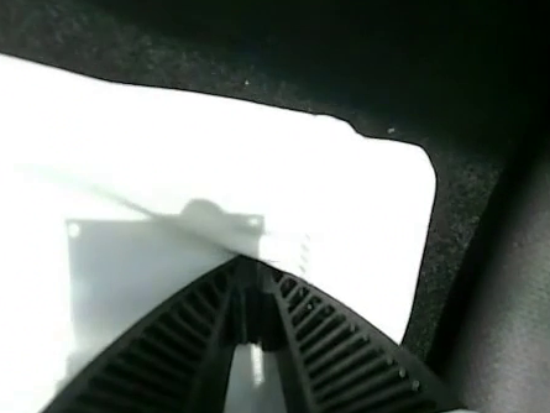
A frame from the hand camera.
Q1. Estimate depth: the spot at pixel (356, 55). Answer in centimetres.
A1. About 11.2 centimetres from the camera.

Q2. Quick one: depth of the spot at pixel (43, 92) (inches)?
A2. Estimated at 4.3 inches.

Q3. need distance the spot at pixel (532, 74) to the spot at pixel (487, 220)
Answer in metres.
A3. Best guess: 0.033 metres.

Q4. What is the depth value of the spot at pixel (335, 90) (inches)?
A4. About 4.5 inches from the camera.

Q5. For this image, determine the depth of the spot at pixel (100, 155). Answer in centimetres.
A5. 11.3 centimetres from the camera.

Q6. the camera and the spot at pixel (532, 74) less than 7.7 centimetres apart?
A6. no

